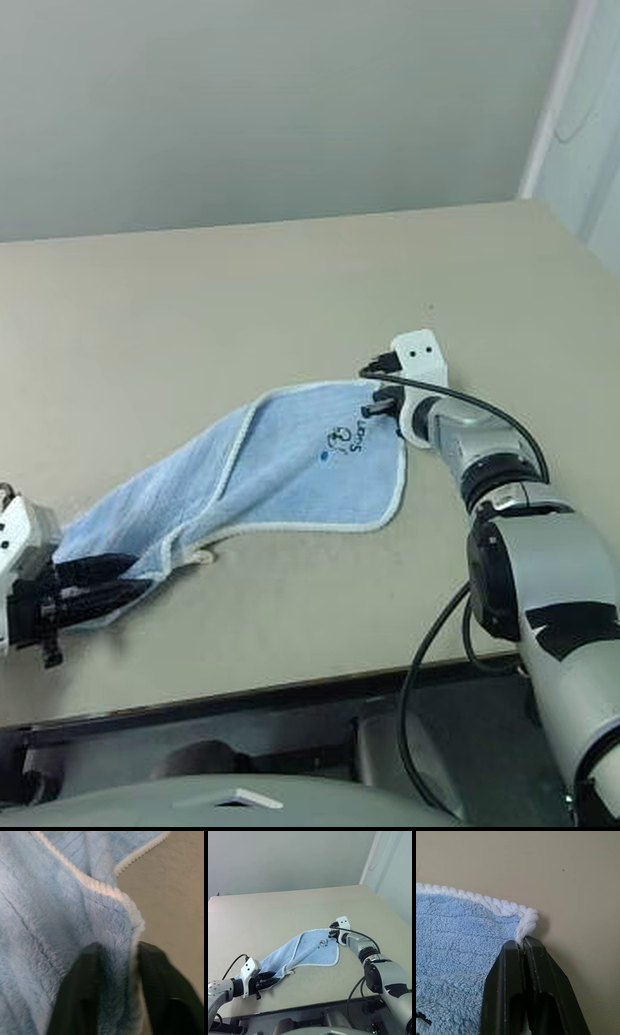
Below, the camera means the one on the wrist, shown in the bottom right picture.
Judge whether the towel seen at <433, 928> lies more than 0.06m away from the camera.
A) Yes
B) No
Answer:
A)
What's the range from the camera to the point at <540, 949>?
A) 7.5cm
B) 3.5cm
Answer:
A)
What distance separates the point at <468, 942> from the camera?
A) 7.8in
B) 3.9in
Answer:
B)
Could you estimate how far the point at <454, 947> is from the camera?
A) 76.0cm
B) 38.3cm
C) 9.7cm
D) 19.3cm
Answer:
C)
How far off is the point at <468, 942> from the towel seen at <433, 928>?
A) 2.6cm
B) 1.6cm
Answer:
A)
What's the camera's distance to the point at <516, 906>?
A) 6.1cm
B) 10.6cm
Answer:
B)
